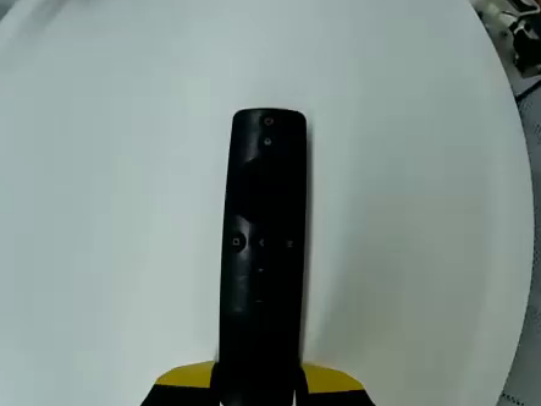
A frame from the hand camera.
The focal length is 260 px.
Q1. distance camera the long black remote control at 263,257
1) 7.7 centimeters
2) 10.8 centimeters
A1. 2

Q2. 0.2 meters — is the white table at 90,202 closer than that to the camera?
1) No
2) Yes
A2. 2

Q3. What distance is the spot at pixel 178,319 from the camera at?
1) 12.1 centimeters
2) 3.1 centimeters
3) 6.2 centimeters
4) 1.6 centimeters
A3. 1

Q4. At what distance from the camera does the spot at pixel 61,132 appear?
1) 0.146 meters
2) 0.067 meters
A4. 1

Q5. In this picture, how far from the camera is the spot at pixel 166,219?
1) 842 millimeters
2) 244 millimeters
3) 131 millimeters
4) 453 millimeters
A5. 3

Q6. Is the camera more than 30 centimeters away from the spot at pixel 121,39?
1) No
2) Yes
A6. 1

